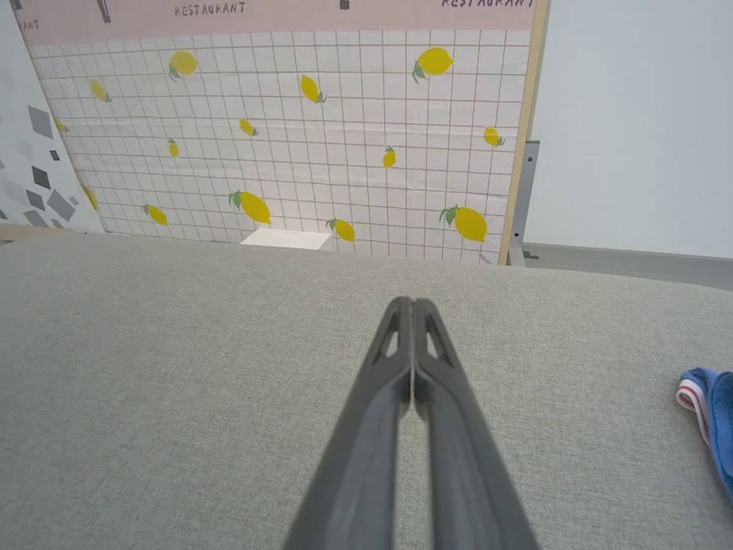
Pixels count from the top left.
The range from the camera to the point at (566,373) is 0.285 m.
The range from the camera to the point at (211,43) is 0.879 m.
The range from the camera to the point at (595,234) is 1.015 m.
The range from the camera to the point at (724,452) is 0.207 m.
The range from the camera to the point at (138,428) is 0.272 m.
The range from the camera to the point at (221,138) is 0.999 m.
